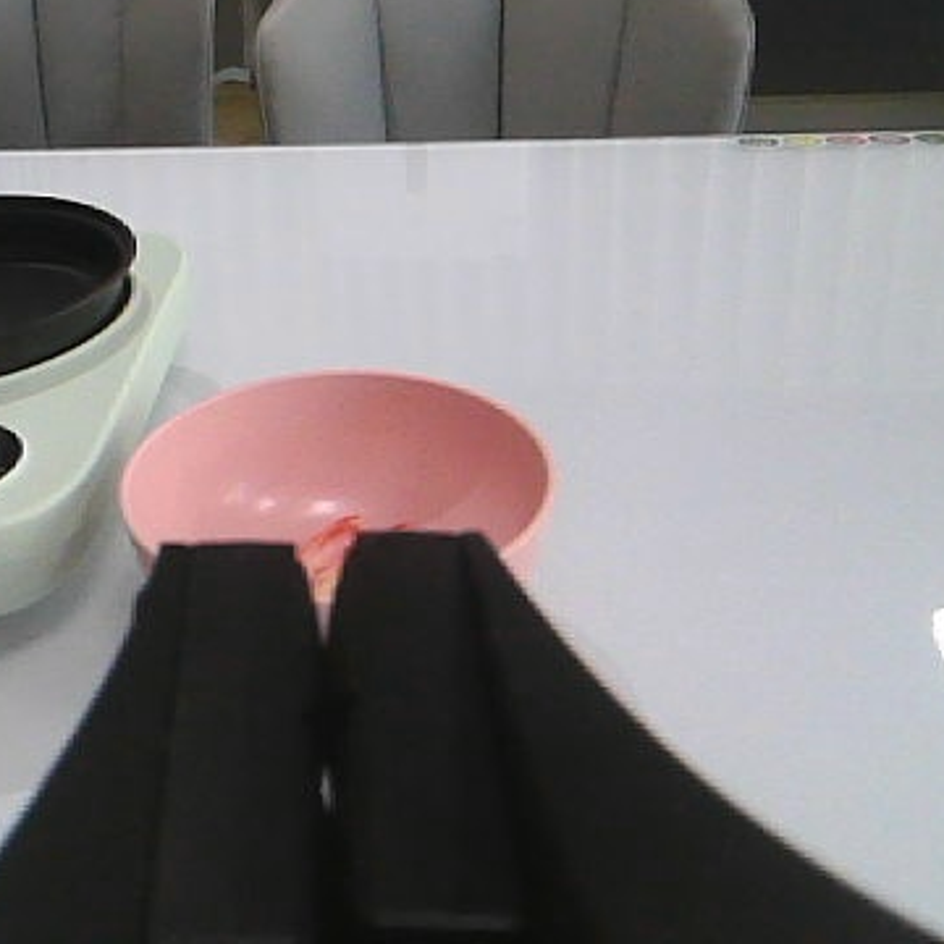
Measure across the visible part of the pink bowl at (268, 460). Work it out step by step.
Physical span ≈ 13.0 cm
Edges: (130, 462), (552, 477)
Apparent span = √((552 − 130)² + (477 − 462)²) = 422 px
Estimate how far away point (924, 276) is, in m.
0.656
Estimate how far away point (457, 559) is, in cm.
10.9
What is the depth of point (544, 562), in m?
0.447
